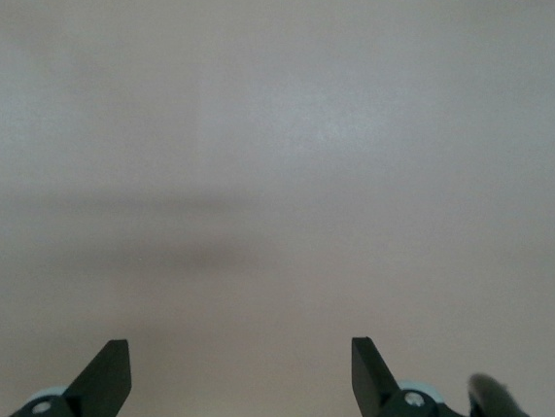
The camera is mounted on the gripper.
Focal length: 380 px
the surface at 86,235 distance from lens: 61 cm.
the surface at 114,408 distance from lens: 13 cm.
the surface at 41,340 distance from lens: 63 cm.
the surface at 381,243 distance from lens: 64 cm.
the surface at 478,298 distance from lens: 66 cm.
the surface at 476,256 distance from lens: 65 cm.
